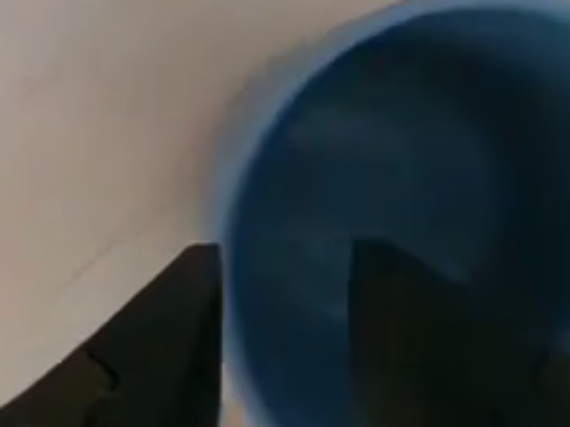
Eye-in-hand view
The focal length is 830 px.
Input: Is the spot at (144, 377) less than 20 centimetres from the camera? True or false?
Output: True
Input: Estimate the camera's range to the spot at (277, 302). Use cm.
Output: About 20.2 centimetres.
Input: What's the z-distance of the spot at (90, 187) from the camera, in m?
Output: Estimated at 0.211 metres.
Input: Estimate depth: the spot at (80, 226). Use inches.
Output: About 8.3 inches.
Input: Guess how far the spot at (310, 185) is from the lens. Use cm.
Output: About 20.7 centimetres from the camera.
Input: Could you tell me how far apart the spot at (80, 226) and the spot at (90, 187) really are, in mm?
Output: 10 millimetres or so.
